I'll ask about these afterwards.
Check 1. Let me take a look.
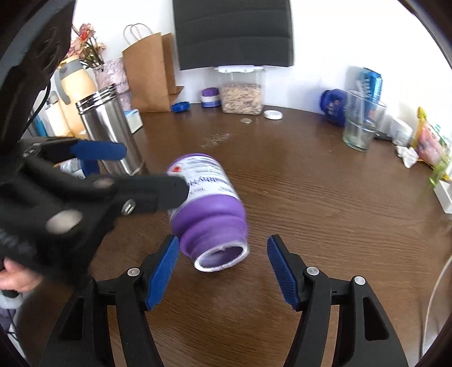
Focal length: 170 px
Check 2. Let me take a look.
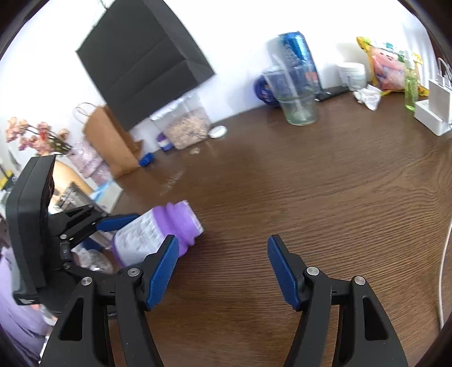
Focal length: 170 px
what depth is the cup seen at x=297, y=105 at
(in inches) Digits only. 9.9
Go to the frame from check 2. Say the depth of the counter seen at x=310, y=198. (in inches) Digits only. 6.7
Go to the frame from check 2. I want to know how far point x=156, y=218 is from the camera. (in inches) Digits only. 6.4
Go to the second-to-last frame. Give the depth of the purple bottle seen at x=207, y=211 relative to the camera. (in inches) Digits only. 4.6
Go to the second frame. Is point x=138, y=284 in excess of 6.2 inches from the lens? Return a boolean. false
